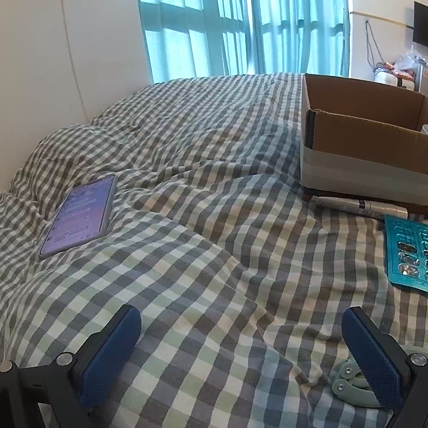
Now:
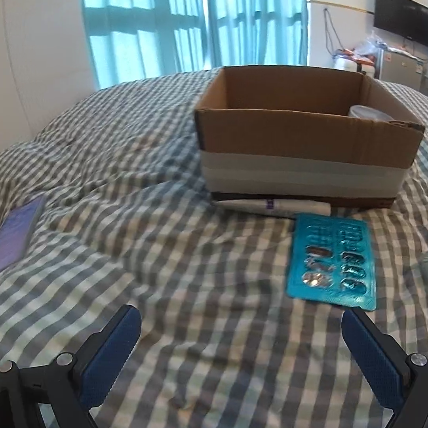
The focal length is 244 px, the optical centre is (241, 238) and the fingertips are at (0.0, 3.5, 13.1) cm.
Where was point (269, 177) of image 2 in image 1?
[359, 179]
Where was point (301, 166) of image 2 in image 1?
[390, 173]
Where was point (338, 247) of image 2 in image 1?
[420, 246]
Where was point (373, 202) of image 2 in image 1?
out of view
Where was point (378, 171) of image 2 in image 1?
out of view
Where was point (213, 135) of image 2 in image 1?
[323, 136]
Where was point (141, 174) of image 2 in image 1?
[231, 164]
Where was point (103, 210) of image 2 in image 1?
[196, 194]
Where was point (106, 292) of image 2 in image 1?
[220, 272]
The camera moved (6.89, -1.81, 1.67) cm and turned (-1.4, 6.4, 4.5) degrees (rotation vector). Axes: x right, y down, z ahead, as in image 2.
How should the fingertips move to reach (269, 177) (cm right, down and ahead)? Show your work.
In image 1: (359, 179)
Lens distortion: too large to triangulate
Estimated depth ~ 22.1 cm
Right of the camera ~ 2.6 cm
Down from the camera ~ -5.7 cm
From the fingertips = (right, down, depth) - fingertips = (2.6, -5.7, 22.1) - (0.0, 3.5, 13.1) = (2.6, -9.2, 9.0) cm
Would closing now pinch that exact spot? no
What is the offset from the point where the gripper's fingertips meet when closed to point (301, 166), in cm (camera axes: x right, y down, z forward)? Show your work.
In image 1: (390, 173)
Lens distortion: too large to triangulate
Estimated depth ~ 20.8 cm
Right of the camera ~ 5.5 cm
Down from the camera ~ -6.4 cm
From the fingertips = (right, down, depth) - fingertips = (5.5, -6.4, 20.8) - (0.0, 3.5, 13.1) = (5.5, -9.9, 7.7) cm
Would closing now pinch that exact spot? no
